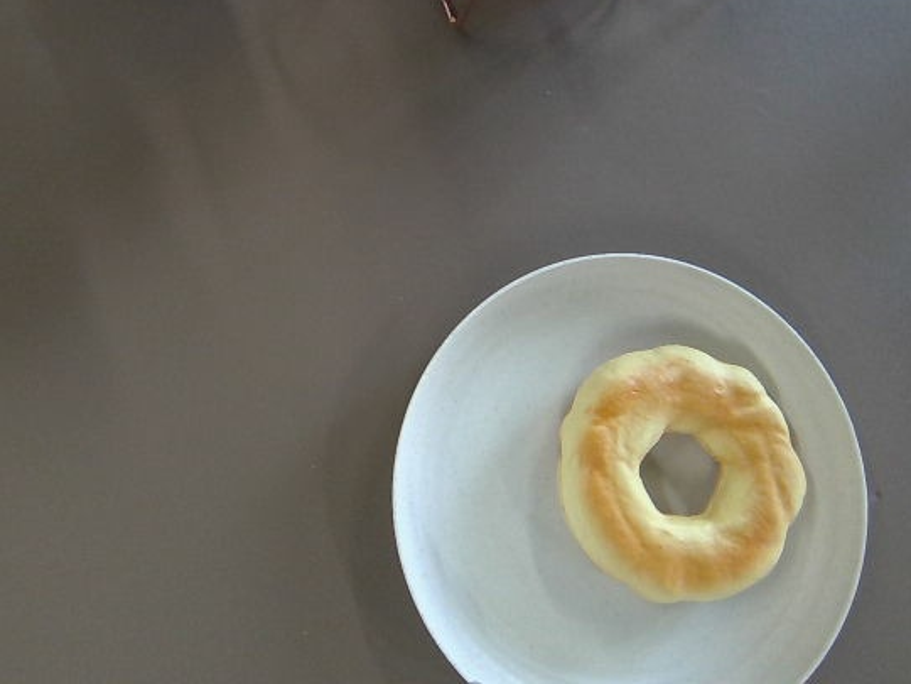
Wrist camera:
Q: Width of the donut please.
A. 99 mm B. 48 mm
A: A.
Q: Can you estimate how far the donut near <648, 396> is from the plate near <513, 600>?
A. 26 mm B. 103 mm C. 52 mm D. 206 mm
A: B.
